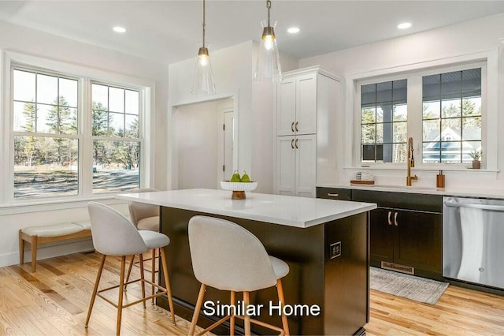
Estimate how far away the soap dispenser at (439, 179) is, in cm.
386.3
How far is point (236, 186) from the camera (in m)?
2.602
